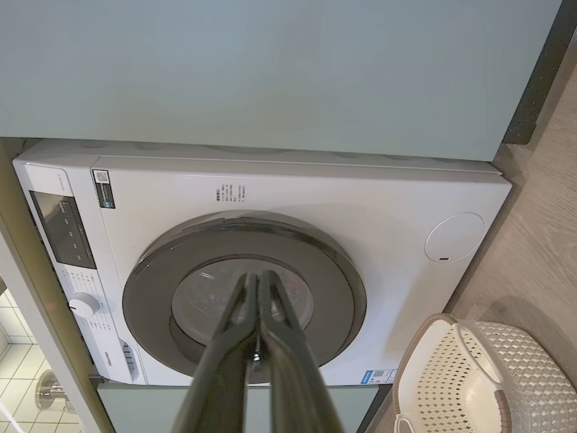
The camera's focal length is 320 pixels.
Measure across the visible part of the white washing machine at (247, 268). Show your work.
Physical size ≈ 82.6 cm
Edge pixels: (52, 260), (461, 277)
Size in the image = sqrt((461 - 52)^2 + (277 - 260)^2) = 409 px
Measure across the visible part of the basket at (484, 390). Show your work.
Physical size ≈ 31.4 cm
Edge pixels: (393, 390), (574, 390)
Size in the image = 574 - 393 = 181 px
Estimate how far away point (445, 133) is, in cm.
48.6
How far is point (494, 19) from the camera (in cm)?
40.5
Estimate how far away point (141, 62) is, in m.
0.417
